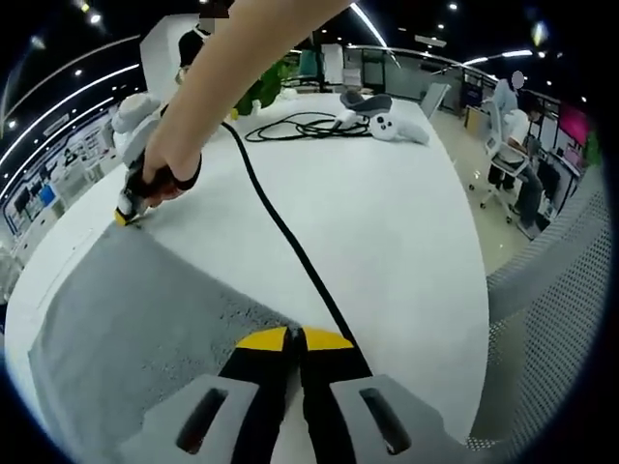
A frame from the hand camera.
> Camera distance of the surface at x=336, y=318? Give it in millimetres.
Depth: 130 mm.
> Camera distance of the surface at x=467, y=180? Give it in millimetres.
Depth: 1751 mm.
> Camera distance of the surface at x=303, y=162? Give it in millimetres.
Depth: 309 mm.
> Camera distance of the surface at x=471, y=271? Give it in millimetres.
Depth: 140 mm.
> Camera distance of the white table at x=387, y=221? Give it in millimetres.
Depth: 196 mm.
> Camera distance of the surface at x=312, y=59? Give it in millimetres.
Depth: 1192 mm.
